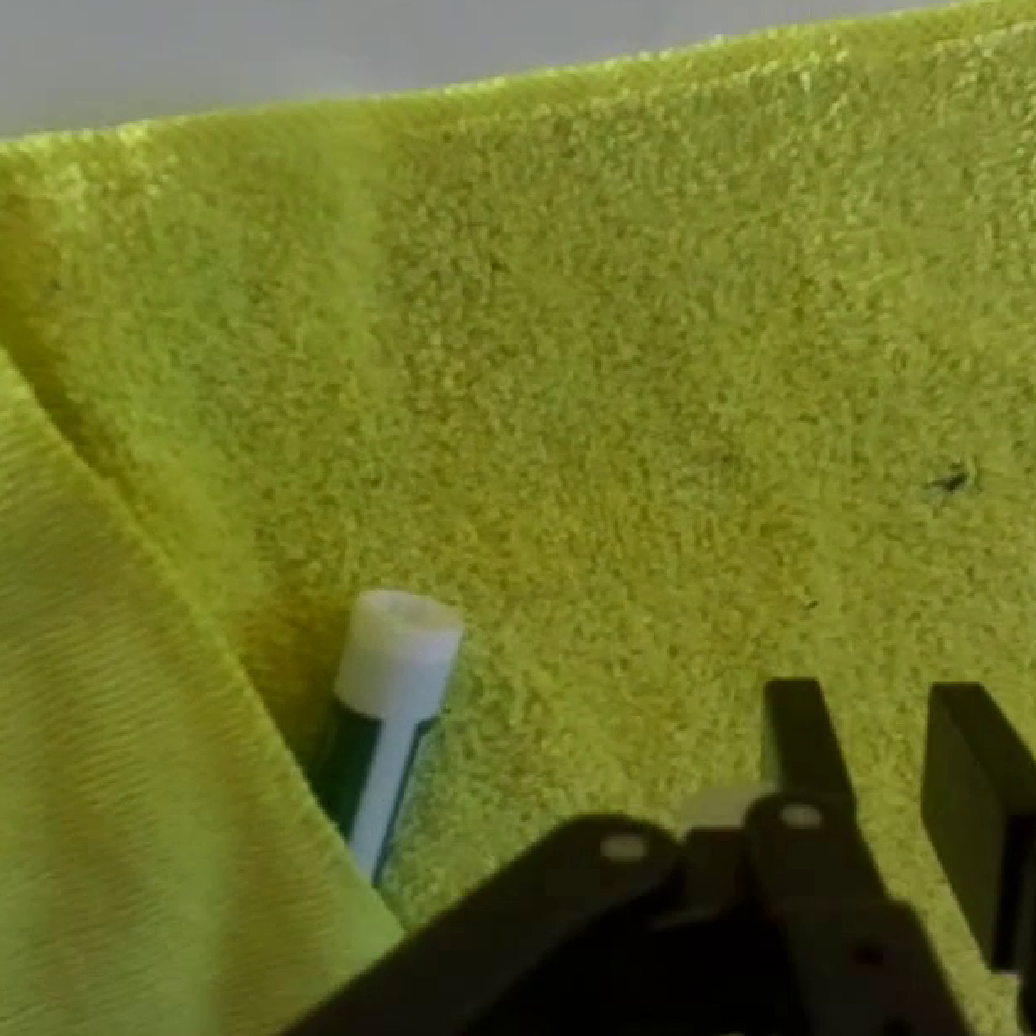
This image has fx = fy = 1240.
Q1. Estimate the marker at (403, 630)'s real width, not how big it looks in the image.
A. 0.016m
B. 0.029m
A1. A. 0.016m

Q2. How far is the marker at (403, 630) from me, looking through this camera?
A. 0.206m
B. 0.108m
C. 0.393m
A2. A. 0.206m

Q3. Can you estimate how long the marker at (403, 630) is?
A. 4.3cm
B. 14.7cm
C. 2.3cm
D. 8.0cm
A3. A. 4.3cm

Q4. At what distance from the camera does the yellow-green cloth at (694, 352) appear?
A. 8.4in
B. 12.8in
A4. A. 8.4in

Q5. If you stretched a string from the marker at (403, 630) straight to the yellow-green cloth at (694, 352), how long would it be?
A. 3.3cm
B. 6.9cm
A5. B. 6.9cm

